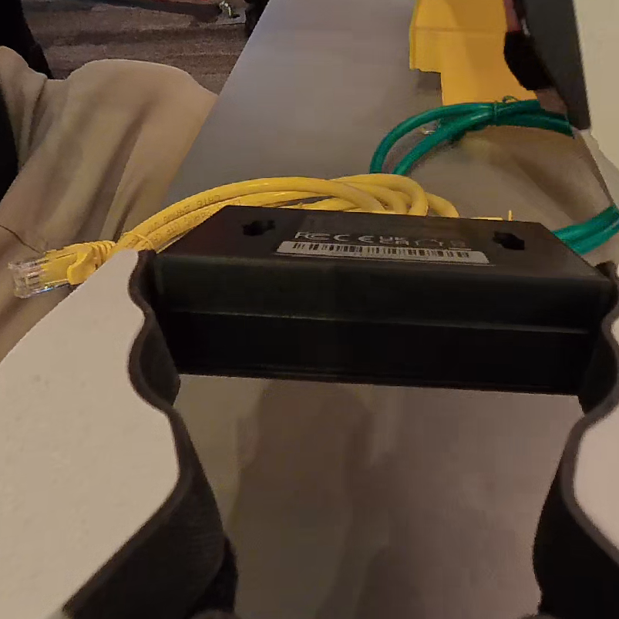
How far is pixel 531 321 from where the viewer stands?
0.110 metres

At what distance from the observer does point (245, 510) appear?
0.660ft

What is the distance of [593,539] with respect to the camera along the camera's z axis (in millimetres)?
65

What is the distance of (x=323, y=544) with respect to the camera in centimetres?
18.9

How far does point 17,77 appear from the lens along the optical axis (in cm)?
45.1

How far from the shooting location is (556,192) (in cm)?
30.2
